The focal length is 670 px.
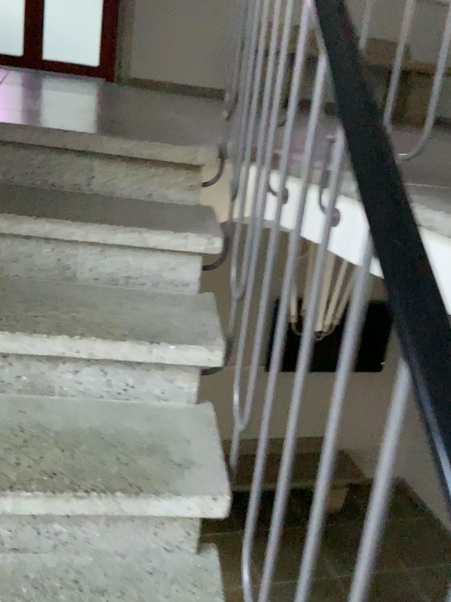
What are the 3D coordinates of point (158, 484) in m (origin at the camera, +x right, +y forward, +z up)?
(-0.12, 1.21, -0.33)

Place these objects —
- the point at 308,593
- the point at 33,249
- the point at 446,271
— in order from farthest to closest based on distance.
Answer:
1. the point at 33,249
2. the point at 446,271
3. the point at 308,593

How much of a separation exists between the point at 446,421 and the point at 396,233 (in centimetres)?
18

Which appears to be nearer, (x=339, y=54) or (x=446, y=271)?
(x=339, y=54)

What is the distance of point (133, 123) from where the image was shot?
87.5 inches

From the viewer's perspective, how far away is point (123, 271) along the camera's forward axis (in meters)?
1.66

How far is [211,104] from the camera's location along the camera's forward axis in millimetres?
2540

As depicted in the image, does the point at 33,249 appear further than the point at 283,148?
Yes

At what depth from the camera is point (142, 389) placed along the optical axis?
1.46m

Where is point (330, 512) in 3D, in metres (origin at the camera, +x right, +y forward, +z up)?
(0.12, 0.76, -0.24)

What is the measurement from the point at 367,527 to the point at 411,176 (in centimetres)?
134

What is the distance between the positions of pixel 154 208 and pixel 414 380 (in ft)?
4.15

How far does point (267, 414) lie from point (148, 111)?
5.24 ft

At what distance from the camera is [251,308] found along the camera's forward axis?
1201 mm

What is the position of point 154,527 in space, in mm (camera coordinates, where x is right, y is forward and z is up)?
(-132, 1253, -425)

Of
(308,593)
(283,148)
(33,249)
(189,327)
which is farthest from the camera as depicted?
(33,249)

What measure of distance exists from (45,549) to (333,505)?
2.28 feet

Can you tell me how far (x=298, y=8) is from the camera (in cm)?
104

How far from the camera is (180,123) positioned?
2.25 m

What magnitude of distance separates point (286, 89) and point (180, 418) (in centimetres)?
71

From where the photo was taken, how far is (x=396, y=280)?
57 centimetres

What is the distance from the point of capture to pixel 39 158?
1865mm

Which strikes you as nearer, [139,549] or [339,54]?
[339,54]
